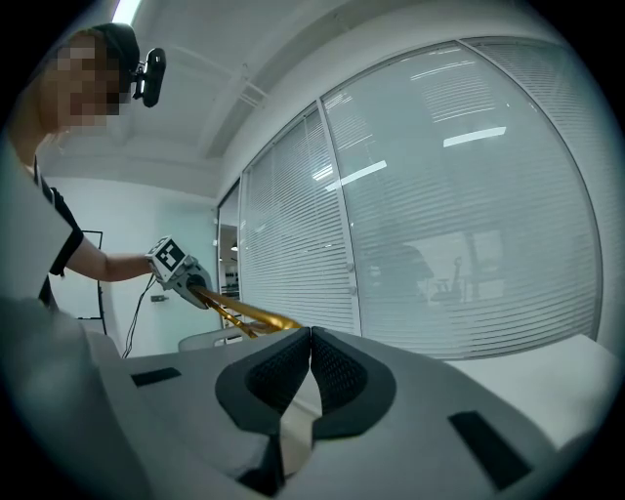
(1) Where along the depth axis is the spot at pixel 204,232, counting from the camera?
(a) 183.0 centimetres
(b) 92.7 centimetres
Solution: (a)
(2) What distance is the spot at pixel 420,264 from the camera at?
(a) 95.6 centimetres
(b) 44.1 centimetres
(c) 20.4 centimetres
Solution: (b)
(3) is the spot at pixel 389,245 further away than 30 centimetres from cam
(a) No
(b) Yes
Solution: (b)
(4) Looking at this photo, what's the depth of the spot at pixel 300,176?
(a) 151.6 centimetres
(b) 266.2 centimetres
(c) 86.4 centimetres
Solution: (c)
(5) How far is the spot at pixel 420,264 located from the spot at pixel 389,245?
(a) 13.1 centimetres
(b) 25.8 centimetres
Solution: (a)
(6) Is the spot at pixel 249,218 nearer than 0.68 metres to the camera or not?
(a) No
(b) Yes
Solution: (a)
